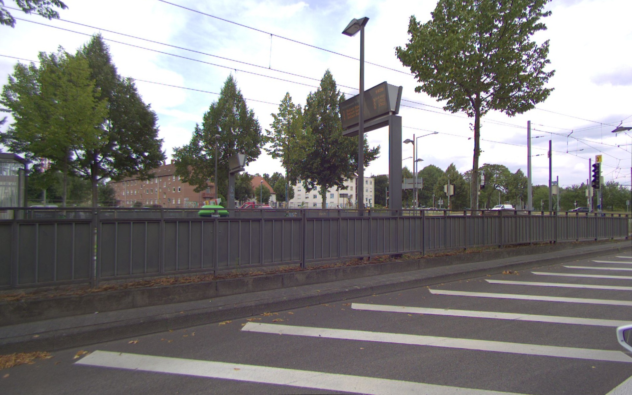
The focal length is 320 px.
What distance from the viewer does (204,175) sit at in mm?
28034

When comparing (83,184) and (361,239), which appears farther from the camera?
(83,184)

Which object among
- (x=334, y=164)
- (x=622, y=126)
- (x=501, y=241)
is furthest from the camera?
(x=334, y=164)

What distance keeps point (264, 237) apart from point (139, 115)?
22.5 m

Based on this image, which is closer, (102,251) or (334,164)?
(102,251)

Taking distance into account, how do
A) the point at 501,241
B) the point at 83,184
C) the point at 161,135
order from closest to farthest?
the point at 501,241 → the point at 161,135 → the point at 83,184

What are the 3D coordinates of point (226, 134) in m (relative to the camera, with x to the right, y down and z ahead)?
(-7.56, -5.15, 26.59)

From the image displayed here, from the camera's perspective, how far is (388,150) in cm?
657

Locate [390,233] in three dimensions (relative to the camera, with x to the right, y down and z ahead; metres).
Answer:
(1.42, 0.64, 6.39)

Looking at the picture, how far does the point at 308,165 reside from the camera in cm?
3227

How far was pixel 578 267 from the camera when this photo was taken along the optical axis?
737 centimetres

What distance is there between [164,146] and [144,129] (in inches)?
66.4

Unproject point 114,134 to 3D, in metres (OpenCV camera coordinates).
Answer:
(-14.61, -4.52, 23.25)

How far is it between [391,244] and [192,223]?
377 centimetres

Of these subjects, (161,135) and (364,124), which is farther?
(161,135)

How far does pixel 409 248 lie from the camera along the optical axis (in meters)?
6.66

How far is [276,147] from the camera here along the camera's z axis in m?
18.6

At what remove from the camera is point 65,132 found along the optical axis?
536 inches

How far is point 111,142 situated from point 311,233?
25.1 metres

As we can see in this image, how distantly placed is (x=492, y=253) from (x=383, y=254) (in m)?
3.27

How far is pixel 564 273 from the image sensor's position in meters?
6.76

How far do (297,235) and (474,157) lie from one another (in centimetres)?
578

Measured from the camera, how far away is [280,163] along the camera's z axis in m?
30.9
